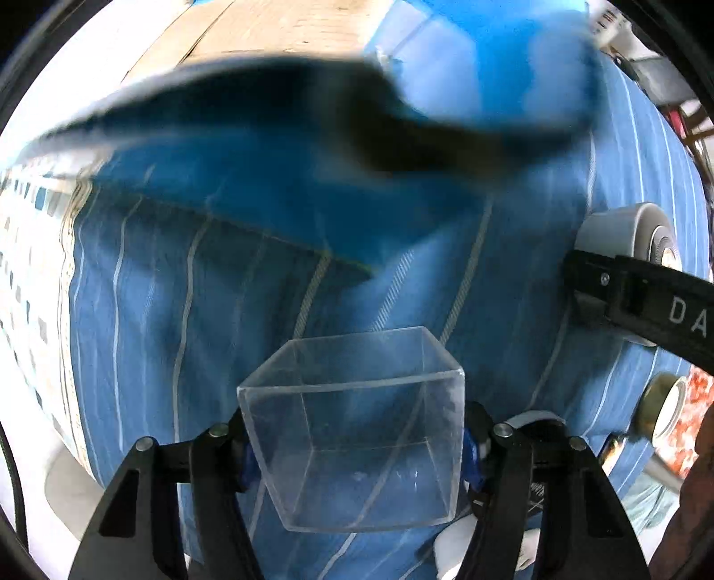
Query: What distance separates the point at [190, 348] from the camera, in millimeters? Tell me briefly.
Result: The estimated depth of the point at [190, 348] from the camera is 135 mm.
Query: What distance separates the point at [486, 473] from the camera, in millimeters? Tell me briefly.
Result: The estimated depth of the point at [486, 473] from the camera is 60 mm.
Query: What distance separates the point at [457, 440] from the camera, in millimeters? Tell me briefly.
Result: The estimated depth of the point at [457, 440] from the camera is 69 mm.
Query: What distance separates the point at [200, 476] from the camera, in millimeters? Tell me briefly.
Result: The estimated depth of the point at [200, 476] from the camera is 52 mm.
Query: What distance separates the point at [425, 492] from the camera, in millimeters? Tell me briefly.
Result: The estimated depth of the point at [425, 492] from the camera is 81 mm.
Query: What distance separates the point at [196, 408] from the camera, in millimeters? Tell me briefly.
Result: The estimated depth of the point at [196, 408] from the camera is 135 mm.
